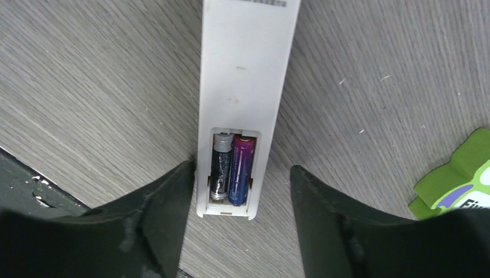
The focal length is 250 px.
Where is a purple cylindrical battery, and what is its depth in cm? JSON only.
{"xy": [244, 143], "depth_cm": 11.9}
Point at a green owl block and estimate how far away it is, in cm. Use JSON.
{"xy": [453, 187], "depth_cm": 14.8}
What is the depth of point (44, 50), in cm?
11.3
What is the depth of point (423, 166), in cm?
16.1
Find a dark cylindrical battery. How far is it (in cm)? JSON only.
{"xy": [223, 139], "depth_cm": 11.8}
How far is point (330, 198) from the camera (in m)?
0.090
